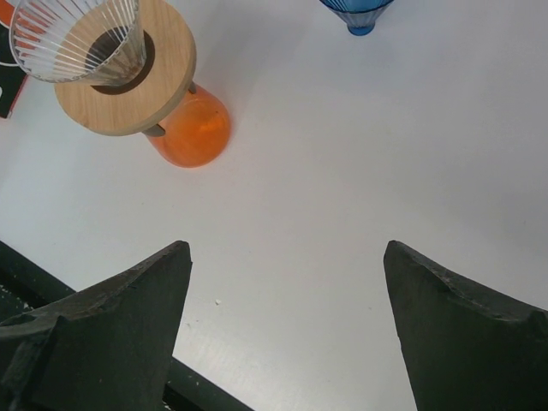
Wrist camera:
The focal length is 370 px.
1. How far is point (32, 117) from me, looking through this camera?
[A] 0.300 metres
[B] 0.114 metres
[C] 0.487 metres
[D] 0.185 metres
C
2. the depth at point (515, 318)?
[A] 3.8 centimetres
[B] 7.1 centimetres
B
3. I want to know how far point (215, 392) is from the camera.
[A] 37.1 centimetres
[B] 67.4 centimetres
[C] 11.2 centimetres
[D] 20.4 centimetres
A
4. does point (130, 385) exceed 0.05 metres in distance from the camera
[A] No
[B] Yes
B
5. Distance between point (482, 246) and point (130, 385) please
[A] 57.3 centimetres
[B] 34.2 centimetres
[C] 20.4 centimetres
B
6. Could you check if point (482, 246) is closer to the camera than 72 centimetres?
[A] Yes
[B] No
A
